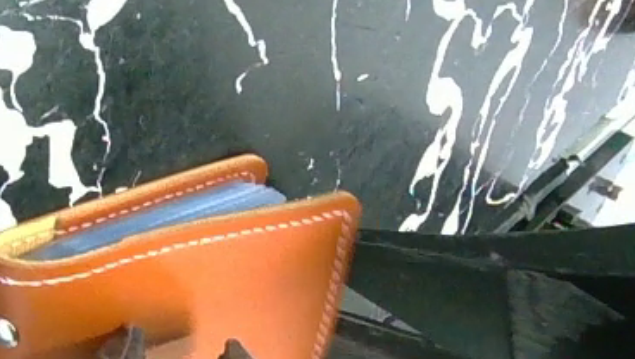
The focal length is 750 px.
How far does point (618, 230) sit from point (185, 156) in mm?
96

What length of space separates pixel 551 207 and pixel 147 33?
0.326m

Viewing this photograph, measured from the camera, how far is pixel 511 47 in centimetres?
27.4

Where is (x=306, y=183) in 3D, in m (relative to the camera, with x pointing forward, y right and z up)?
(0.205, -0.004, -0.001)

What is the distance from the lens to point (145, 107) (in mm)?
140

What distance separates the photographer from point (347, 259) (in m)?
0.168

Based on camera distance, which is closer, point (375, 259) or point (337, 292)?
point (337, 292)

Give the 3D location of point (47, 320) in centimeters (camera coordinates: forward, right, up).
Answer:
(12.9, -4.9, -2.6)

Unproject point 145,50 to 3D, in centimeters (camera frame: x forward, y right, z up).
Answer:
(13.4, -3.1, 2.3)

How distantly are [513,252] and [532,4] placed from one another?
11.7cm

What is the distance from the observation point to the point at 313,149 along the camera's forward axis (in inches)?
7.83

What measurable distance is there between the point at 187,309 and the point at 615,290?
0.091 meters

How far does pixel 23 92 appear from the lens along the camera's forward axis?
0.115m

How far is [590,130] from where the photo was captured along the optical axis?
1.391ft

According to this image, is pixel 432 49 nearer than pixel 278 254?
No

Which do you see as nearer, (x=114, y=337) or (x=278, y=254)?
(x=114, y=337)

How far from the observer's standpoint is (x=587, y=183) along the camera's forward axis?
443 millimetres

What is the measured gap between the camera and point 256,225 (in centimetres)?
15.0

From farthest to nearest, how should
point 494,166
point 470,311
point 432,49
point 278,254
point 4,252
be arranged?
point 494,166 → point 432,49 → point 470,311 → point 278,254 → point 4,252

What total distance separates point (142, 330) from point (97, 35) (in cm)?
5.5

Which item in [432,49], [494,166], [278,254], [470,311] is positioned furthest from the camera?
[494,166]

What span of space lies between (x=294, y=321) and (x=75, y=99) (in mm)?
74

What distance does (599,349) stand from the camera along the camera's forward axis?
0.603ft
